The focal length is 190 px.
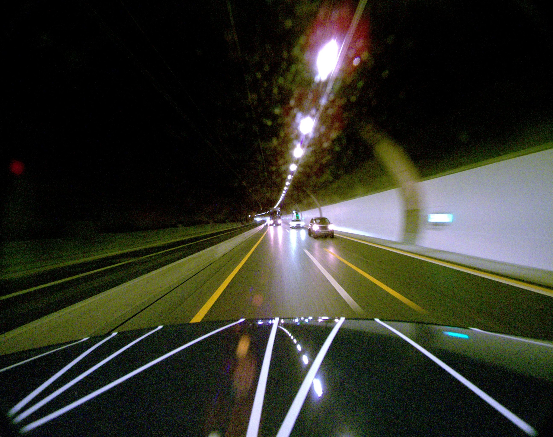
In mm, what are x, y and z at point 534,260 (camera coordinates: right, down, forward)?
(6750, 1049, 5093)

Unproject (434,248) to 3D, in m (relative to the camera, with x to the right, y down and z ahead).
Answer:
(6.70, 1.21, 8.31)

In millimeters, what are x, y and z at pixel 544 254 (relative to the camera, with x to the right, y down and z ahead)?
(6774, 855, 4929)

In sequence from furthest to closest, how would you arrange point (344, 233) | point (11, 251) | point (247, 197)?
point (247, 197) → point (344, 233) → point (11, 251)

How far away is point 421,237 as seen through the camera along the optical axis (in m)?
9.20

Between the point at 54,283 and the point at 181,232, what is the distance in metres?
14.3

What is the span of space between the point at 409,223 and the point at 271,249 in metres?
7.36

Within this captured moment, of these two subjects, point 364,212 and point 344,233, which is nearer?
point 364,212

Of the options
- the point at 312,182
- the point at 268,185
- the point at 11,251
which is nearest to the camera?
the point at 11,251

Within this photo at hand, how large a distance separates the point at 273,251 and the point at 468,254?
7.52m

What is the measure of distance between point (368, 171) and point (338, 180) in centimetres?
528

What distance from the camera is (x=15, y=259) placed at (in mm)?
7178

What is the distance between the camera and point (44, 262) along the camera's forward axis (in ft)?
26.2

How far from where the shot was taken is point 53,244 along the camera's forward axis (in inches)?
334

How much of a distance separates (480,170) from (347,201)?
40.2ft

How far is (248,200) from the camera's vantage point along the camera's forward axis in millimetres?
49728

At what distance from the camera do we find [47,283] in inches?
225

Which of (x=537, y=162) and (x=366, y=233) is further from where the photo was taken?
(x=366, y=233)

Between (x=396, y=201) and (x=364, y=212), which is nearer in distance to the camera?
(x=396, y=201)

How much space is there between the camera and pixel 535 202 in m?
5.17

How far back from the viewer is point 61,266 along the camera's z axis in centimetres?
759

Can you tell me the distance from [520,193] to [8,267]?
16679mm

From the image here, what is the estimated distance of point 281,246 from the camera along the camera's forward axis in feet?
37.2
